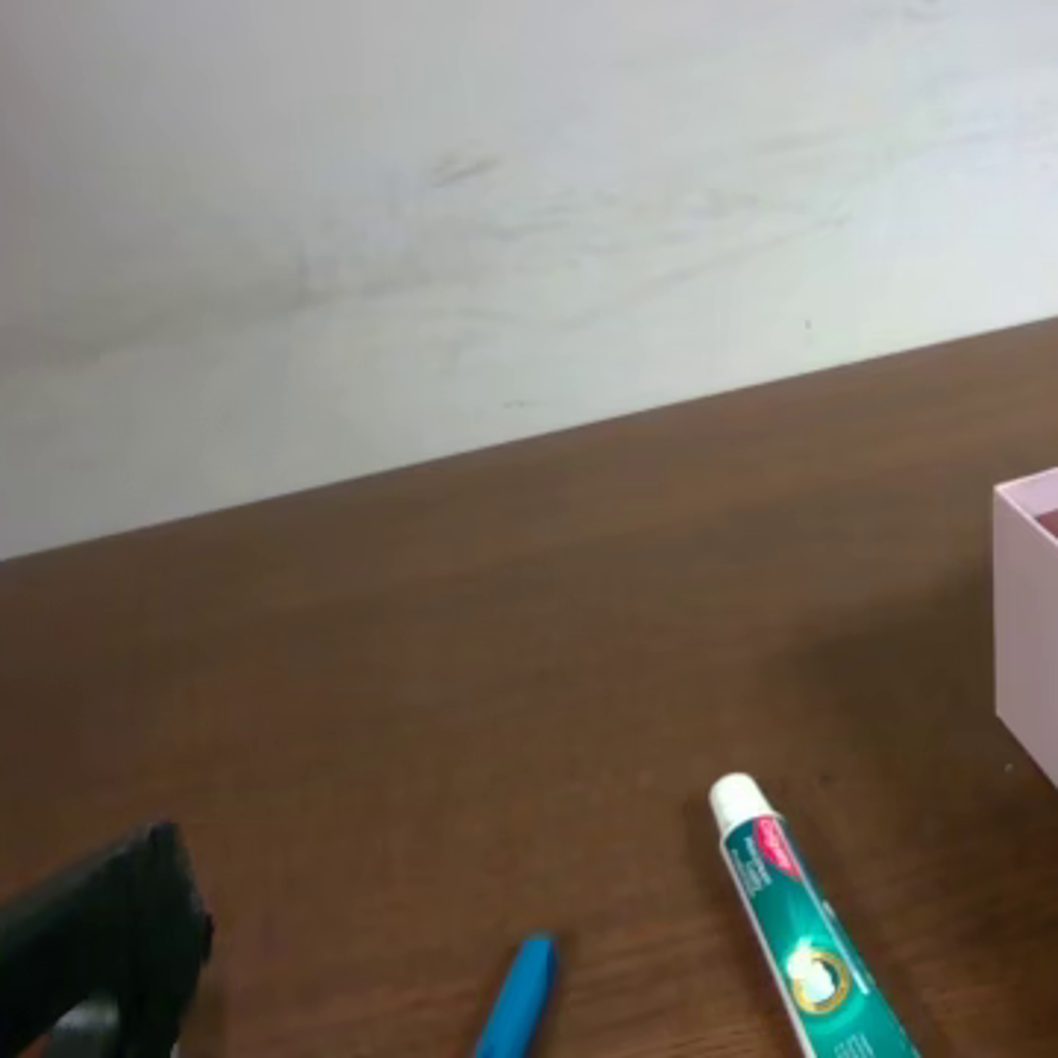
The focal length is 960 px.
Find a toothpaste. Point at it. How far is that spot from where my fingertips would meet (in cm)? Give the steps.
Where the fingertips would meet: pixel (657, 869), depth ~ 9.5 cm
Toothpaste: pixel (753, 827), depth ~ 28.5 cm
Forward = object depth - fingertip depth = 28.5 - 9.5 = 19.0 cm
Right of the fingertips ~ 2.7 cm
Down from the fingertips ~ 5.4 cm
Distance = sqrt(forward**2 + right**2 + down**2) = sqrt(19.0**2 + 2.7**2 + 5.4**2) = 19.9 cm
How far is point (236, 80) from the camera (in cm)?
49.2
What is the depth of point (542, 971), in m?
0.271
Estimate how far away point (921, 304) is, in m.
0.604
